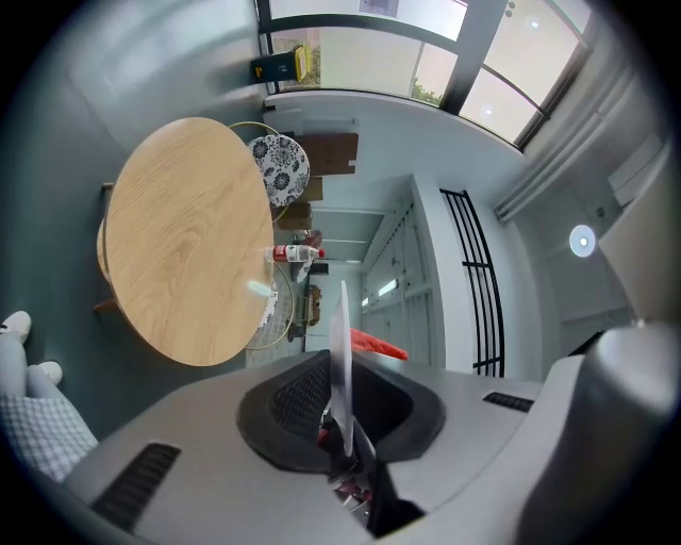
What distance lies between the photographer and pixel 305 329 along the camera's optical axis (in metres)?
5.532

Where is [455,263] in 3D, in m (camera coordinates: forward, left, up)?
(1.927, -1.633, 0.122)

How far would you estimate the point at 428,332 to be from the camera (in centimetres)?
229.3

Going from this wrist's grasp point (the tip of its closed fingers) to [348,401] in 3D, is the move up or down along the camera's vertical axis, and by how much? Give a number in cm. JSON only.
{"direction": "down", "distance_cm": 2.9}

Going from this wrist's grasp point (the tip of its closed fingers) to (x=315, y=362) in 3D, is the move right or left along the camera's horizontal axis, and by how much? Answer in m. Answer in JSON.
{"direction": "left", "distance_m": 0.022}

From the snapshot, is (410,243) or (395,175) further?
(410,243)

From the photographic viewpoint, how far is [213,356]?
0.862ft

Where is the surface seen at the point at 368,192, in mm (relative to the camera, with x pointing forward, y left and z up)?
(2941, -609, 1582)

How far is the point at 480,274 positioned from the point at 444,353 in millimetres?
1462

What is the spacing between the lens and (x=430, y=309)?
231.0cm

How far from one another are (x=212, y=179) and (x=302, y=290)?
553.1cm

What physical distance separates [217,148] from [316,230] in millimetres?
4225

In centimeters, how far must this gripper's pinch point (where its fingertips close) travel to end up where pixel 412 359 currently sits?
324.7

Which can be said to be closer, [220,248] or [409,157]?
[220,248]

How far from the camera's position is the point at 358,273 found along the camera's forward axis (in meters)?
5.984

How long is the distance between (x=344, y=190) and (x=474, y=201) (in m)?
2.736

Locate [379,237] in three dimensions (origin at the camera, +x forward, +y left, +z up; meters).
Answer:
(4.455, -1.189, 0.985)

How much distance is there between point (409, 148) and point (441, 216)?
1.170 metres

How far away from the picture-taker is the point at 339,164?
2172 mm

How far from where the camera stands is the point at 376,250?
506.8 cm

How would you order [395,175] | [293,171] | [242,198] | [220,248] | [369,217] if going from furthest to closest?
[369,217], [395,175], [293,171], [242,198], [220,248]

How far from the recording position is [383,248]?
15.762 ft

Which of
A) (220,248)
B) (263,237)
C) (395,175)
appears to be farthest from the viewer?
(395,175)

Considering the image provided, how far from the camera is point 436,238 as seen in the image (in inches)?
80.08

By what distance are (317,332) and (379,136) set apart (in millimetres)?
5660

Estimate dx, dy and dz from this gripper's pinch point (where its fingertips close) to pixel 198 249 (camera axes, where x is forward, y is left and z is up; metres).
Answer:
(0.133, 0.267, 0.096)
